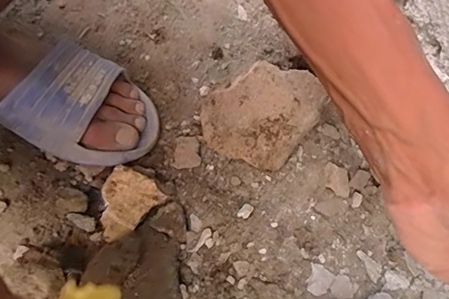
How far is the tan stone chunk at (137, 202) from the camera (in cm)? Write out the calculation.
Opposite edges: (103, 237), (159, 188)
Real size ≈ 6.9 cm
Apparent size = √((159 − 103)² + (237 − 188)²) = 74 px
Focal length ≈ 410 px
Depth = focal length × real size ÷ apparent size = 410 × 6.9 ÷ 74 = 38.2 cm
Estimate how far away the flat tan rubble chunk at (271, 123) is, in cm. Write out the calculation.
Opposite edges: (301, 69), (229, 157)
Real size ≈ 11.4 cm
Apparent size = √((301 − 229)² + (157 − 69)²) = 114 px
Depth = focal length × real size ÷ apparent size = 410 × 11.4 ÷ 114 = 41.0 cm
